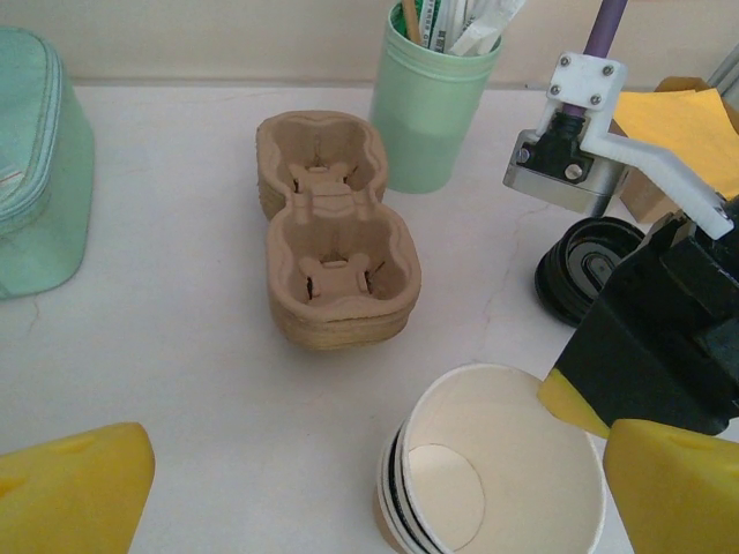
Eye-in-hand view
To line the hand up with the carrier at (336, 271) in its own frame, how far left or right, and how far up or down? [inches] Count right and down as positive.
-1.2, 3.2
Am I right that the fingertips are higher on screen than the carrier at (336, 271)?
no
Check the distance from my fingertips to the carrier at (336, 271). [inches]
10.7
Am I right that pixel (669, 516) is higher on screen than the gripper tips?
no
